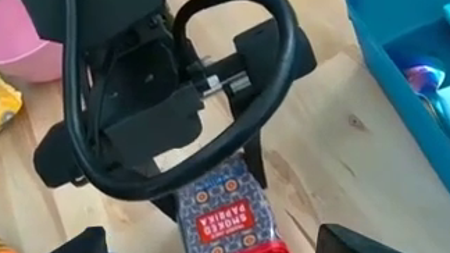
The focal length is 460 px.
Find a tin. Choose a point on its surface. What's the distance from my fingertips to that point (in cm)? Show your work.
Where the fingertips would meet: pixel (224, 251), depth ≈ 10.9 cm
Tin: pixel (232, 227), depth ≈ 30.3 cm
Forward = object depth - fingertip depth = 30.3 - 10.9 = 19.4 cm
Right of the fingertips ≈ 2.4 cm
Down from the fingertips ≈ 1.7 cm
Distance = √(forward² + right² + down²) = √(19.4² + 2.4² + 1.7²) = 19.6 cm
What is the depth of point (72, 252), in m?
0.090
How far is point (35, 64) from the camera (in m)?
0.473
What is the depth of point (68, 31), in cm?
17.6
